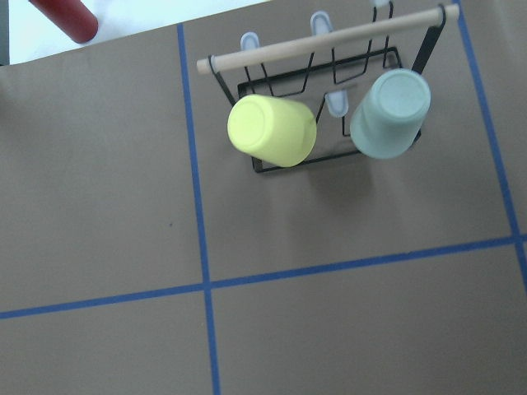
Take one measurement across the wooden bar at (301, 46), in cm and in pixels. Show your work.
Real size ~ 23.7 cm
Opposite edges: (198, 69), (442, 15)
Size in the image = sqrt((442 - 198)**2 + (69 - 15)**2) = 250 px
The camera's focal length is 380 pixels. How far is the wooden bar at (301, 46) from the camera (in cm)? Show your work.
Distance = focal length * real size / size in the image = 380 * 23.7 / 250 = 36.0 cm
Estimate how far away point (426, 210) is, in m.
0.49
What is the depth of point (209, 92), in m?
0.56
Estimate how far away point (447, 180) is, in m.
0.49
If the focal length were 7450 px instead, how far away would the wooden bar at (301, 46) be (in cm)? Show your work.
Distance = focal length * real size / size in the image = 7450 * 23.7 / 250 = 706.3 cm
